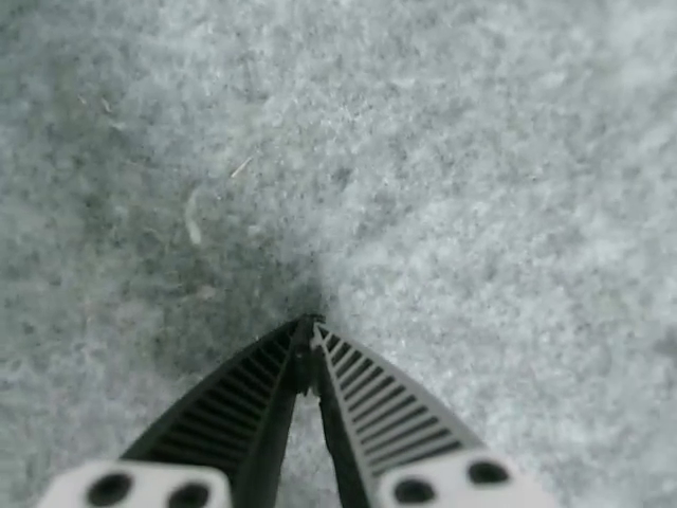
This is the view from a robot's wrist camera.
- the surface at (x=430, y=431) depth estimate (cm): 8.4
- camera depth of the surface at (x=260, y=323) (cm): 13.6
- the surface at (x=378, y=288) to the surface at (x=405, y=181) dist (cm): 3.0
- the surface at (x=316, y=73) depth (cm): 12.5
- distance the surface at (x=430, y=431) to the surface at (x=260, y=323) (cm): 6.6
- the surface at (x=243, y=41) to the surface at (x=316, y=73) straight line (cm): 2.1
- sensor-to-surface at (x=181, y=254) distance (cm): 13.4
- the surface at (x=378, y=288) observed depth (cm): 13.3
